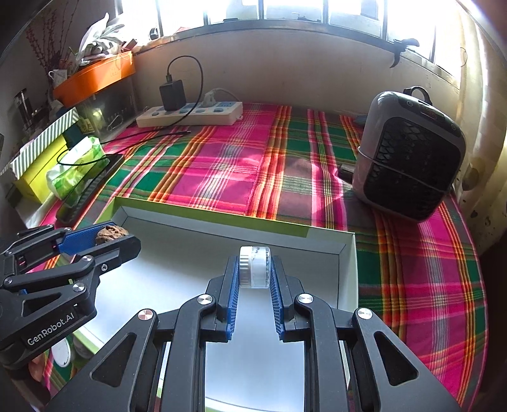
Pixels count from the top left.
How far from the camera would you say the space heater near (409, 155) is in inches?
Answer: 5.2 inches.
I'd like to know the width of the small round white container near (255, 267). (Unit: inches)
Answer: 0.7 inches.
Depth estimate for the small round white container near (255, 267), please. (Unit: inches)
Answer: 4.1 inches.
